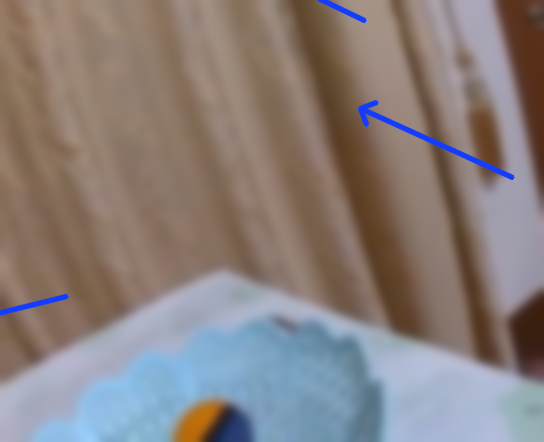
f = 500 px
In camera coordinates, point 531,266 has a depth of 1.31 metres.
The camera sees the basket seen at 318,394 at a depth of 0.24 metres.
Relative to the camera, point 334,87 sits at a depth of 0.87 metres.
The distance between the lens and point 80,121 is 0.66 metres.
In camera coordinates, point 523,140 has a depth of 1.26 metres.
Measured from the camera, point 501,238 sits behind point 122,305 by 0.52 metres.
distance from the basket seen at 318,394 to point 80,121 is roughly 0.56 metres
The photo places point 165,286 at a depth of 0.80 metres.
